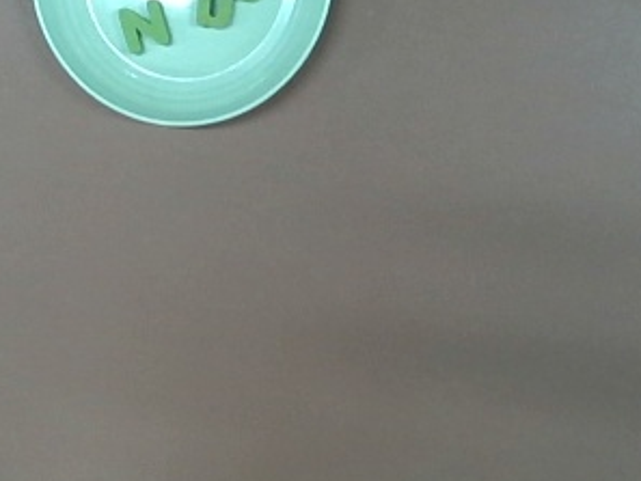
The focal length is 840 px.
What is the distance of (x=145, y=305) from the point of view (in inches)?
23.80

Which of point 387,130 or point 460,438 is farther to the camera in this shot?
point 460,438

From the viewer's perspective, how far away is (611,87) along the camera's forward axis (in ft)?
1.943

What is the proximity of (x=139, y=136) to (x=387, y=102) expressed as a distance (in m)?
0.174

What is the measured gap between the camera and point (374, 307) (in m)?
0.613

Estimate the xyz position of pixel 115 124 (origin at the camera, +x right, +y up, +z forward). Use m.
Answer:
(-0.145, 0.082, 0.578)

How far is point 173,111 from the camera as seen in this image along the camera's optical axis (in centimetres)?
56.4

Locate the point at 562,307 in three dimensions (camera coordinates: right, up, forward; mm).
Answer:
(170, -48, 621)

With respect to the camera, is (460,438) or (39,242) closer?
(39,242)

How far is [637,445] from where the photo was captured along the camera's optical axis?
64.4cm

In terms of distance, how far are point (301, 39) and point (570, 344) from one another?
0.954ft

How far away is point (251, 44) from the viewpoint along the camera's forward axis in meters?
0.572

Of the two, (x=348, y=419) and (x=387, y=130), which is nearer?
(x=387, y=130)

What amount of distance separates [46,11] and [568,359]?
0.441m

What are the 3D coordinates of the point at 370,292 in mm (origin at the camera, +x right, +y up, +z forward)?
(34, -37, 611)

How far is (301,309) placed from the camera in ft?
2.005

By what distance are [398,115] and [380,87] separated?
23 millimetres

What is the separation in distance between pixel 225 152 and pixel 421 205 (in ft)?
0.469

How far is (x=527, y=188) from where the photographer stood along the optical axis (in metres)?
0.603

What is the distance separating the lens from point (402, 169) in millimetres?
595

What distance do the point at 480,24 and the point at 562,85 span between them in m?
0.070
